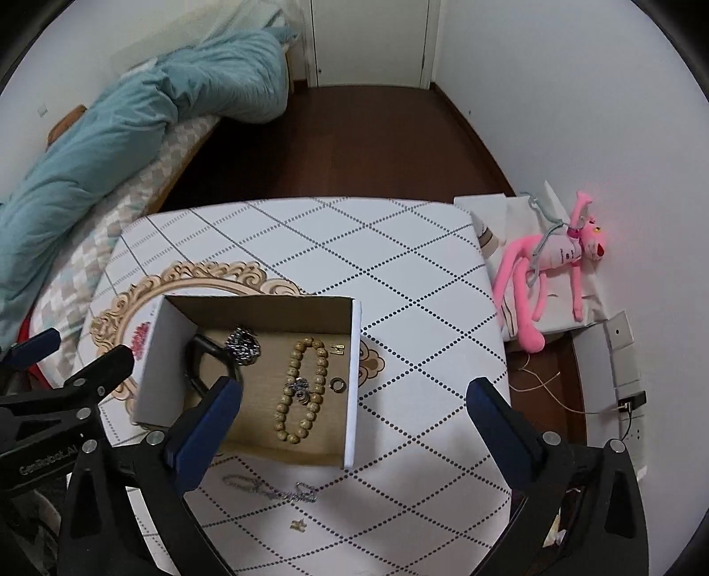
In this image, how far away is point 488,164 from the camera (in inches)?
41.61

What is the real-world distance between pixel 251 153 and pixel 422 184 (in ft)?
2.737

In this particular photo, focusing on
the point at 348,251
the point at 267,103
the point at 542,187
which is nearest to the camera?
the point at 348,251

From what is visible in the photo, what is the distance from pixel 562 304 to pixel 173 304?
2.509 feet

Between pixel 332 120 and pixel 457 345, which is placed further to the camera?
pixel 332 120

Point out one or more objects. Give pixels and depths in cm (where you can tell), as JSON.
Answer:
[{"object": "desk", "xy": [399, 275], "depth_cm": 29.0}, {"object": "thin chain", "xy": [285, 496]}]

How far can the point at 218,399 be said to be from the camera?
0.084 meters

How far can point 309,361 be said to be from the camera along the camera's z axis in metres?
0.245

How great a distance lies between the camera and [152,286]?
0.945 ft

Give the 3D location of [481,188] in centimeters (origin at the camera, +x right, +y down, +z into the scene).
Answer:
(55.6, -48.8, 102.1)

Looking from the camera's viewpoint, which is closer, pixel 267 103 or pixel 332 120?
pixel 267 103

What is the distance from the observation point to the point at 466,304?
0.897ft

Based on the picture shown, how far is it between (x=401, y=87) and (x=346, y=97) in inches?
19.87

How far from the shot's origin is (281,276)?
0.291 m

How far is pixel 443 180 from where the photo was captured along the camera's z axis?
1.034 metres

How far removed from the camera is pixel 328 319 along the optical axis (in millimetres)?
230

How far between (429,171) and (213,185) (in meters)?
0.961

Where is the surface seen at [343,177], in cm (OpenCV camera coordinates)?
(-3.8, -50.2, 103.0)
